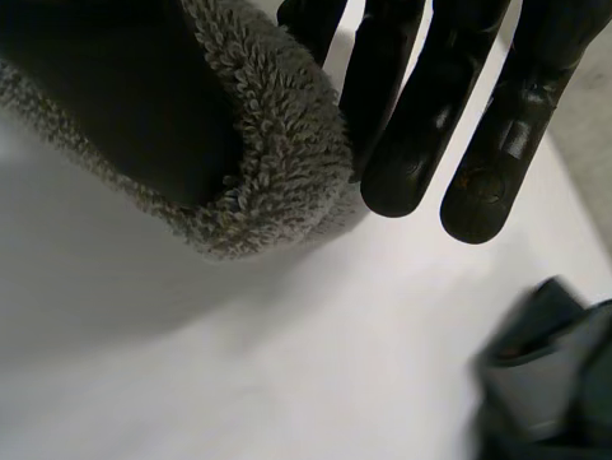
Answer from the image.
1. Can you tell how far point (487, 325) is from the camera? Roughly is fine. Write numbers in words.
Thirty-three centimetres.
2. Is point (199, 390) or point (448, 261) the nearer one?
Point (199, 390).
3. Give the depth of point (251, 357) relative to the camera. Roughly is fine. Write numbers in words.
Nineteen centimetres.
4. Please tell me the depth of point (528, 223) as seen from the camera. Roughly is fine. Write numbers in words.
Forty-four centimetres.
